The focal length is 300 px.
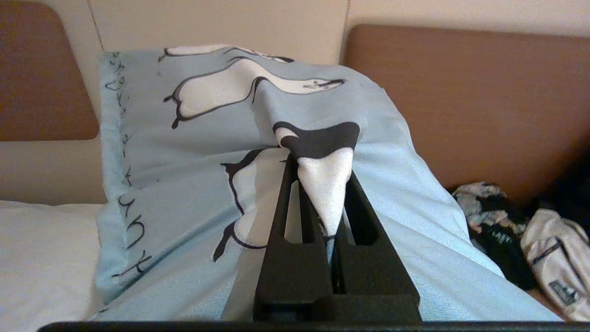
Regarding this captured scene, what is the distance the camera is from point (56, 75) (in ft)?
1.991

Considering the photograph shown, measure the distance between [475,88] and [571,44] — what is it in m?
0.203

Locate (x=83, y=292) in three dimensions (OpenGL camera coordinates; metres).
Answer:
(-0.425, -0.254, -0.589)

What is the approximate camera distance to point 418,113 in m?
0.698

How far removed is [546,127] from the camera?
2.421 ft

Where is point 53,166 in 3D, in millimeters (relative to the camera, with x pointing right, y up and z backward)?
(-612, 0, -742)

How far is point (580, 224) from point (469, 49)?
555 mm

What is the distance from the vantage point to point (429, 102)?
2.239 ft

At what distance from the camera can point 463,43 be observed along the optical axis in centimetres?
60.8

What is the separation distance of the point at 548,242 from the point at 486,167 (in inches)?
9.01

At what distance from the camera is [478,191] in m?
0.837

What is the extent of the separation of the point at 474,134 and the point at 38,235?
1.056 m

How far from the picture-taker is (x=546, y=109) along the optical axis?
2.312ft

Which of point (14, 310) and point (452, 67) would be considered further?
point (452, 67)

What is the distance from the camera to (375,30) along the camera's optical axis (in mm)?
592

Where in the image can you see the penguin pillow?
(184, 162)

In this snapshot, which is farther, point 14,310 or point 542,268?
point 542,268
